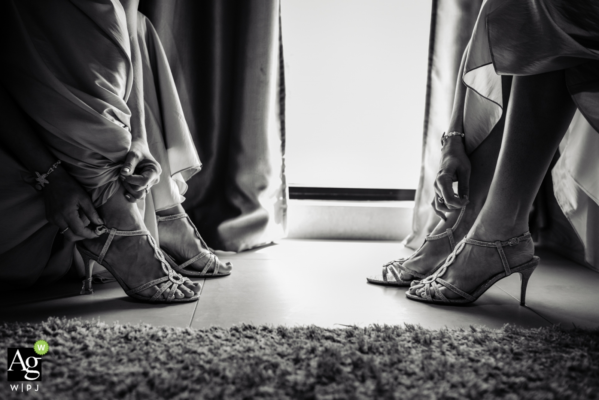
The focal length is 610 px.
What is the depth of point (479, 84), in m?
1.07
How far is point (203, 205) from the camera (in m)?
1.44
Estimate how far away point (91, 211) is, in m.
0.96
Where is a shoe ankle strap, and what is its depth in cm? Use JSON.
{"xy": [499, 242], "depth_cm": 99.0}
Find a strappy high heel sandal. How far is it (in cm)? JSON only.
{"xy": [486, 284], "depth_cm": 100.6}
